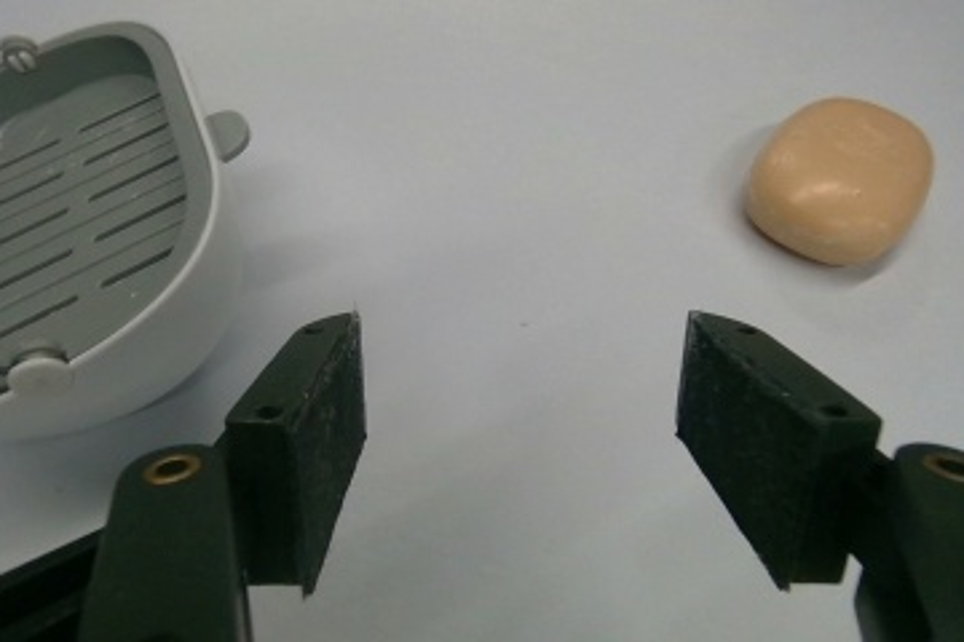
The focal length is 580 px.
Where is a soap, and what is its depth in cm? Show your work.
Pixel: (842, 180)
Edge pixels: (766, 143), (916, 218)
Span in pixels = √((916 − 766)² + (218 − 143)²) = 168 px
Physical span ≈ 5.6 cm
Depth = focal length × physical span ÷ span in pixels = 580 × 5.6 ÷ 168 = 19.3 cm
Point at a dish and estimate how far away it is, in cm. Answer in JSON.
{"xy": [57, 226], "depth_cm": 14.7}
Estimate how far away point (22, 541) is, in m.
0.135
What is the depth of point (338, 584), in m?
0.133
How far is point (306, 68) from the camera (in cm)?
26.5
